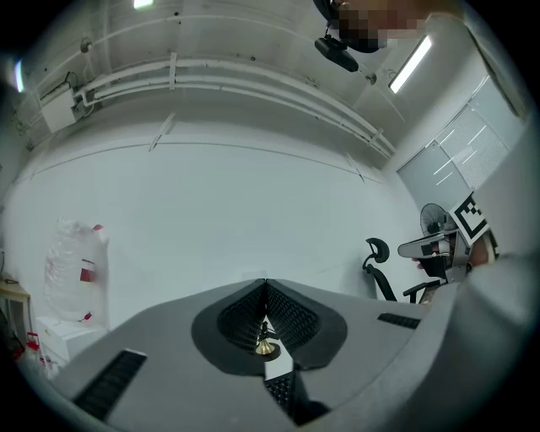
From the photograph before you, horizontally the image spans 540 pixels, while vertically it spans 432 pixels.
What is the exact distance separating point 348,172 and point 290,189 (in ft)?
3.877

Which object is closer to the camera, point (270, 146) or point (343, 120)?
point (270, 146)

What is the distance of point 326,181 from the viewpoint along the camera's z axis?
1235 mm

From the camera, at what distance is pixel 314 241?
0.844 meters

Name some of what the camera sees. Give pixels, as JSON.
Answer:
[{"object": "small brass stand", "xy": [267, 346]}]

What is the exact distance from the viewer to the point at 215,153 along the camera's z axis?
0.935 m

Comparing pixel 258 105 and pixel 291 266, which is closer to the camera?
pixel 291 266

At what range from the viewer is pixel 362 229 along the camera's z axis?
1.100 meters

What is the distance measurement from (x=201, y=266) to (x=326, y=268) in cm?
76.0

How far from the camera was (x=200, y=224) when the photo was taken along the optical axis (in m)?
0.656

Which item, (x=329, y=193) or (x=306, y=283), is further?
(x=329, y=193)

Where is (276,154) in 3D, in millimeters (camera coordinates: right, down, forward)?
(66, -604, 1173)

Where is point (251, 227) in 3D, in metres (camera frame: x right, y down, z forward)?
(-0.105, 0.065, 0.747)

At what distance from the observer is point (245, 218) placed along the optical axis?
0.761m

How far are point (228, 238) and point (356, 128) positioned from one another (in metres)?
2.412

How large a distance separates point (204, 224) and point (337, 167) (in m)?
1.652

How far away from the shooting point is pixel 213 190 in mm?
780

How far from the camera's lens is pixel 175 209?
640mm
